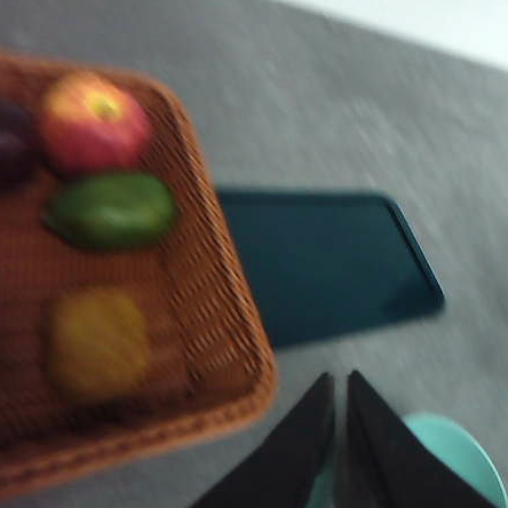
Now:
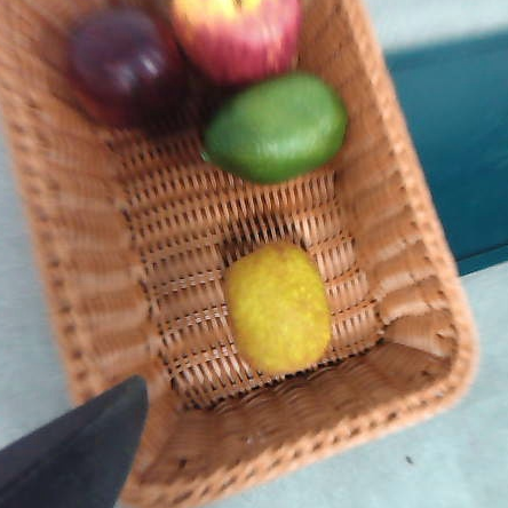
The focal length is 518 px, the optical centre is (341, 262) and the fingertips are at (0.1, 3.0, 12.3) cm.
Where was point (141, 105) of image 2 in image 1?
out of view
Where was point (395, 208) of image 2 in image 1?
[211, 273]
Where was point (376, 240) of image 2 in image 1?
[193, 305]
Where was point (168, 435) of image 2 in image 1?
out of view
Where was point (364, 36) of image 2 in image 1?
[194, 153]
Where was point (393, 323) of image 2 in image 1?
[202, 377]
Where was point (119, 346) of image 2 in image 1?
out of view
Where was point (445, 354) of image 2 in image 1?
[249, 381]
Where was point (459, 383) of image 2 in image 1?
[260, 405]
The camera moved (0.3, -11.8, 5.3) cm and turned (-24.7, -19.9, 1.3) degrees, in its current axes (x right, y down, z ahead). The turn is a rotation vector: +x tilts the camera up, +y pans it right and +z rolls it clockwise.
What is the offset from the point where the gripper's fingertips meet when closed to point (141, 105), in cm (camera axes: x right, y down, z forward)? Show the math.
In image 1: out of view, so can't triangulate
Depth by eye ≈ 27.7 cm
Right of the camera = (x − centre x) × depth ÷ focal length = (141 − 341) × 27.7 ÷ 518 = -10.7 cm
Down from the camera = (y − centre y) × depth ÷ focal length = (105 − 262) × 27.7 ÷ 518 = -8.4 cm
From the fingertips = (right, down, depth) − fingertips = (-10.7, -8.4, 27.7) − (0.1, 3.0, 12.3) = (-10.8, -11.4, 15.4) cm
Would closing now pinch that exact spot? no
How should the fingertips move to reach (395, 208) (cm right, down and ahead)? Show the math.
In image 1: (211, 273)
Lens distortion: small
Corrected for the turn = (211, 273) rotated by (24.7, 19.9, -1.3) degrees = (391, 39)
Parallax in y = 39 − 208 = -169 px
Pixels from centre = 39 − 262 = -223 px
Depth = (focal length × move down − pixels from centre × move ahead) ÷ parallax = (518 × (-11.8) − (-223) × 5.3) ÷ (-169) = (-6112.4 − (-1181.9)) ÷ (-169) = -4930.5 ÷ (-169) = 29.2 cm
Right of the camera = (x − centre x) × depth ÷ focal length = (395 − 341) × 29.2 ÷ 518 = 3.0 cm
Down from the camera = (y − centre y) × depth ÷ focal length = (208 − 262) × 29.2 ÷ 518 = -3.0 cm
From the fingertips = (right, down, depth) − fingertips = (3.0, -3.0, 29.2) − (0.1, 3.0, 12.3) = (2.9, -6.0, 16.9) cm
Would closing now pinch that exact spot? no
